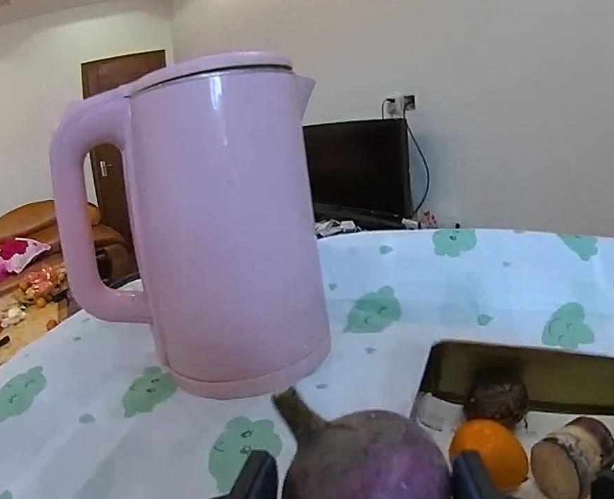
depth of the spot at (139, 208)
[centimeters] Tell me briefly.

Estimated at 27.2 cm.

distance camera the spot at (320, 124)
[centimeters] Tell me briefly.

It's about 209.4 cm away.

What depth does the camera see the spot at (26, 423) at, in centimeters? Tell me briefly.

24.6 cm or so.

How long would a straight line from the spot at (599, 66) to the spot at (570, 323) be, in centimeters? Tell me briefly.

124.9 cm or so.

